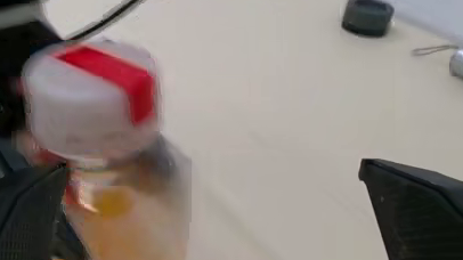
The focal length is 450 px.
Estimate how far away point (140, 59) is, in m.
0.14
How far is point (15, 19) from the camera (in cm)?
19.0
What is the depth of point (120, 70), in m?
0.13
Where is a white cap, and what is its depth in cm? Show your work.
Position in the image: (90, 91)
Edge pixels: (28, 108), (157, 93)
Size in pixels = sqrt((157 - 28)^2 + (108 - 93)^2) = 130 px
Physical size: about 3.8 cm
Distance from the camera = focal length * physical size / size in pixels = 450 * 3.8 / 130 = 13.2 cm
